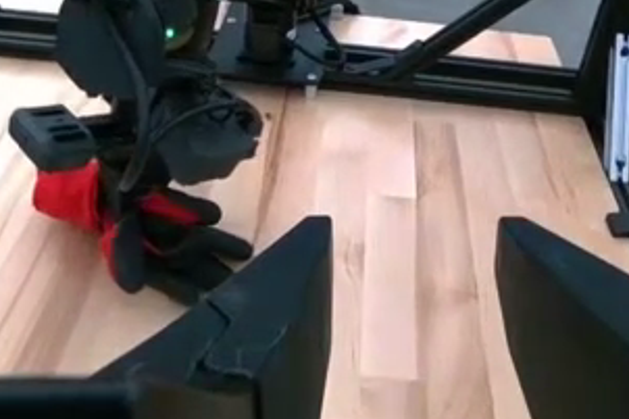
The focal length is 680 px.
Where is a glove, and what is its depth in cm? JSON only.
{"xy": [165, 247], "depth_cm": 49.4}
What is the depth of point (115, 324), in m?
0.480
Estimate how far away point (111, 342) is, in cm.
46.8
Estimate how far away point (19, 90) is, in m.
0.691
